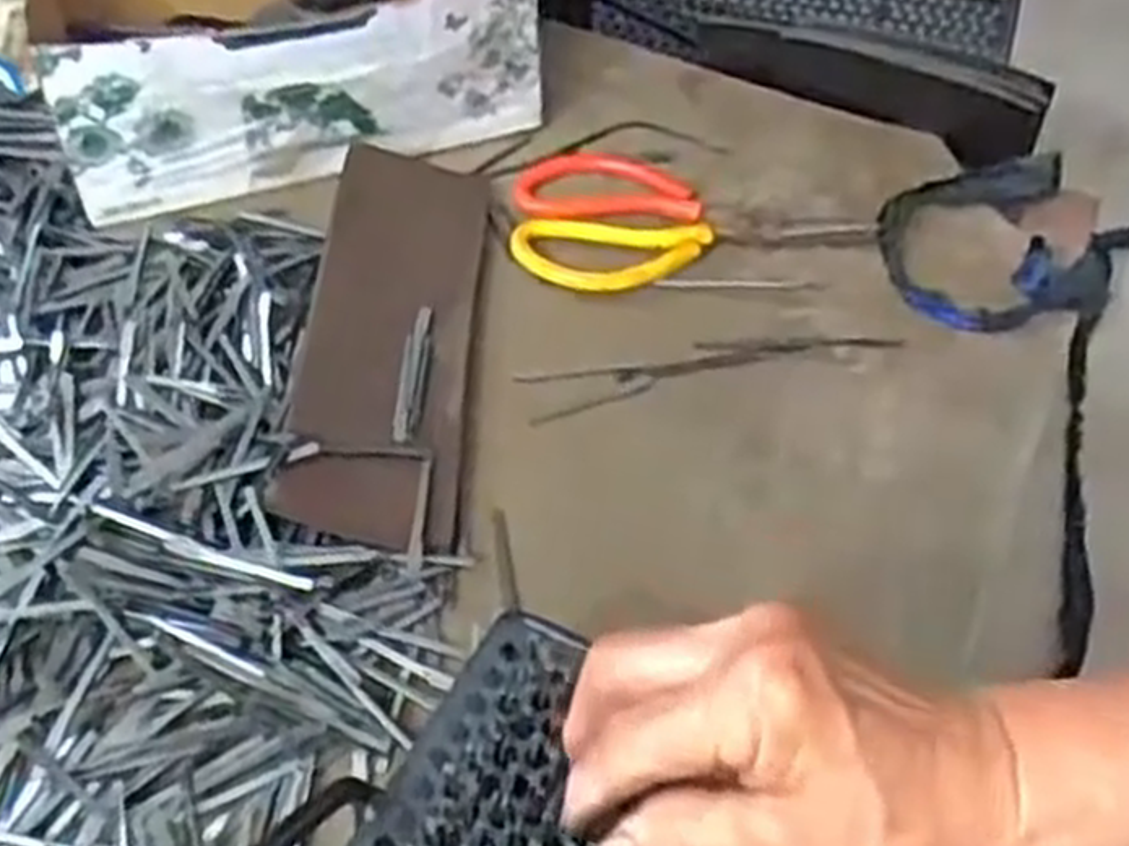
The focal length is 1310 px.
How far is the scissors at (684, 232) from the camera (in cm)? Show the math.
Edge pixels: (521, 170), (874, 241)
Actual size across the view ≈ 20.2 cm
Apparent size = √((874 - 521)² + (241 - 170)²) = 360 px
Distance from the camera = focal length × actual size / apparent size = 1310 × 20.2 / 360 = 73.5 cm
